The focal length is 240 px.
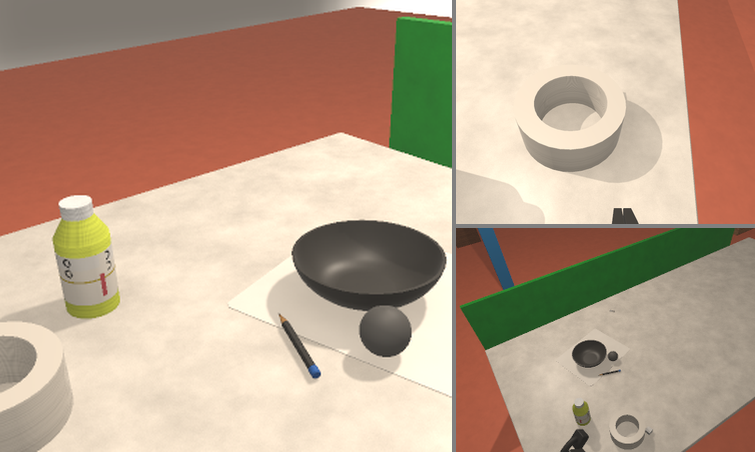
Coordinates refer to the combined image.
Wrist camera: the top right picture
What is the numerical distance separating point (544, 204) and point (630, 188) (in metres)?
0.086

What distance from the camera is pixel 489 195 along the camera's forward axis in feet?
0.743

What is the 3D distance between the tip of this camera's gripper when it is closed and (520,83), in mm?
245

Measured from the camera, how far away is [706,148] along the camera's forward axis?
1.032m

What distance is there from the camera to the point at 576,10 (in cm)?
45.0

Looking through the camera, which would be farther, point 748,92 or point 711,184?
point 748,92

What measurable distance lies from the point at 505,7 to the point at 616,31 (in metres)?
0.211

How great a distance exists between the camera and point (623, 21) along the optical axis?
1.452 feet

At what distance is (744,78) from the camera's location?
4.433 feet

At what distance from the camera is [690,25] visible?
166.3cm

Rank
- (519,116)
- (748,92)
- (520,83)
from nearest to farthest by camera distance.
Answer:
(519,116) → (520,83) → (748,92)

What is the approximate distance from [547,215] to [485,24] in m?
0.337

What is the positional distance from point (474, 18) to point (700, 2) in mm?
1934

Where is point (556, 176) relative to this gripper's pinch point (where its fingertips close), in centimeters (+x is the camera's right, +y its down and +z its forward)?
(-6.0, 0.9, 11.1)

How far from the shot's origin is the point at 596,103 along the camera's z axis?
0.951ft

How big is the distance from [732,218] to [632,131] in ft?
2.613

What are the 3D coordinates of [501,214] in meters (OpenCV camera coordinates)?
(-0.096, 0.094, 0.217)

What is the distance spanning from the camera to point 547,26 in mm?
410

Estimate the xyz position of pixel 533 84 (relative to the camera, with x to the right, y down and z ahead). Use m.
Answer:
(-0.079, -0.030, 0.256)

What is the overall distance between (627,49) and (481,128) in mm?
247

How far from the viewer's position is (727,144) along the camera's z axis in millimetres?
1053

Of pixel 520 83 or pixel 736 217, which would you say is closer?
pixel 520 83

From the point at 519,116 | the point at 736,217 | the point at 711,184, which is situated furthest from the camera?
the point at 711,184

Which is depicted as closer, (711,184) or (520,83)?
(520,83)

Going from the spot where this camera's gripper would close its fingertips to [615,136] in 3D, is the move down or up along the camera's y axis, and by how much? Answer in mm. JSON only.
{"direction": "up", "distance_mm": 34}

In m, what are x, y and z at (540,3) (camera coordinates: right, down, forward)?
(-0.126, -0.212, 0.457)

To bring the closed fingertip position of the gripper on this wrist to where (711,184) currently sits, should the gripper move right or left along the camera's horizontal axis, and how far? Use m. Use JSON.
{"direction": "right", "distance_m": 0.409}
